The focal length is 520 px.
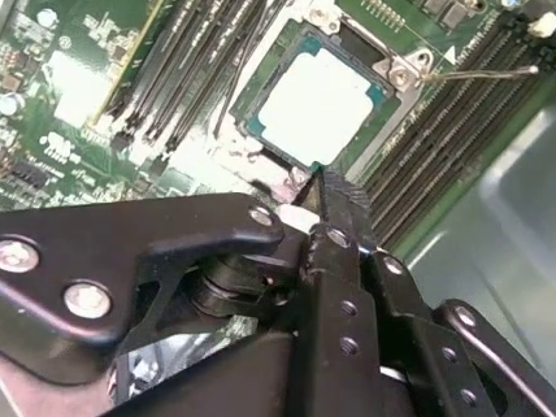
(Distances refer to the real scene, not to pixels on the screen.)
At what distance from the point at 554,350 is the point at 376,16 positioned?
0.519 feet

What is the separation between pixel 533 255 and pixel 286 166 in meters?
0.122

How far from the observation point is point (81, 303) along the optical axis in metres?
0.070

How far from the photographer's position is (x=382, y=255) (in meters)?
0.135

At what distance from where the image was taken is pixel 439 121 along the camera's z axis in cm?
25.4

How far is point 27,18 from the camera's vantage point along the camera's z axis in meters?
0.238

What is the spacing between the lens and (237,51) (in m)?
0.241

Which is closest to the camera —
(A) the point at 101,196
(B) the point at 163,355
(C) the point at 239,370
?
(C) the point at 239,370

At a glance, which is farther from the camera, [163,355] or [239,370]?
[163,355]

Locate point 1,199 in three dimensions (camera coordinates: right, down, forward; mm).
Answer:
(-146, -5, 276)

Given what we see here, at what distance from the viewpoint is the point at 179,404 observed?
67mm

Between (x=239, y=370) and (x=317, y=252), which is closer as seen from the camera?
(x=239, y=370)

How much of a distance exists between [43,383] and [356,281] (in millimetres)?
65

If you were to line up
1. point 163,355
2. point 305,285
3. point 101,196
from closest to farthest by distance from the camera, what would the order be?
point 305,285 < point 101,196 < point 163,355

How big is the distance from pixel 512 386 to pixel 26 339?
91 mm

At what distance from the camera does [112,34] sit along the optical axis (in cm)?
24.0

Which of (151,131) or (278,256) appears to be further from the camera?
(151,131)

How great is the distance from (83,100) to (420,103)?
0.534 feet

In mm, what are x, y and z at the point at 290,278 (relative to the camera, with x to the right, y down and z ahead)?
(3, 16, 114)

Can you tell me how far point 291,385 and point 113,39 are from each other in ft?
0.687

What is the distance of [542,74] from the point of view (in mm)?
242

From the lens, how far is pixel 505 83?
24.5 cm

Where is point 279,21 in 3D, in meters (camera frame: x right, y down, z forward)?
(0.001, -0.084, 0.235)
